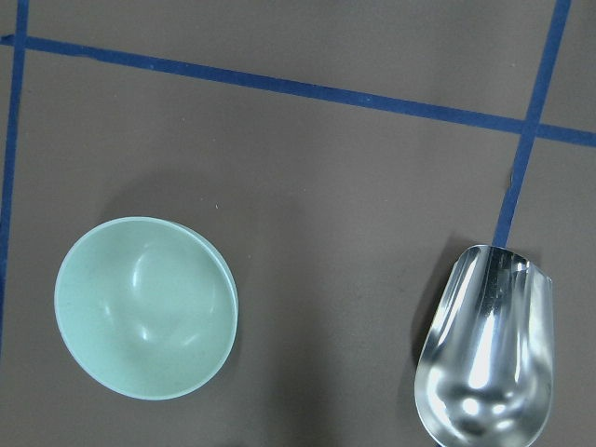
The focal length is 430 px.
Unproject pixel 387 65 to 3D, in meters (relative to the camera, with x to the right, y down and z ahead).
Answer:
(0.065, -0.114, 0.314)

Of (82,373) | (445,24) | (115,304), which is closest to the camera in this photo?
(445,24)

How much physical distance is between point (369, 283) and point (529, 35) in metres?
0.211

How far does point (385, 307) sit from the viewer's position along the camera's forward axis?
0.338 m

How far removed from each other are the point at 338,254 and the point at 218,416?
0.174m

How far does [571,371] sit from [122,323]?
0.350m

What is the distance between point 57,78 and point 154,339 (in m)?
0.221

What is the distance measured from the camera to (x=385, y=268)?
0.334m

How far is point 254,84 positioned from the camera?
326mm

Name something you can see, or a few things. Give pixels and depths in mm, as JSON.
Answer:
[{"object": "metal scoop", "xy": [484, 358], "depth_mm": 310}]

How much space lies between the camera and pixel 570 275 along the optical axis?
1.052 feet

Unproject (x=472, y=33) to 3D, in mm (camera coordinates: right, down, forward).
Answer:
(123, -134, 305)

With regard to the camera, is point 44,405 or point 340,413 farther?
point 44,405

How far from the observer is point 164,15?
0.326 m

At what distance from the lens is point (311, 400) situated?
0.355m

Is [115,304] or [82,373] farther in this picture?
[82,373]

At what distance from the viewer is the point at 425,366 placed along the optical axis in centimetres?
31.6

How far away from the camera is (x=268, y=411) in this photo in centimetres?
36.0
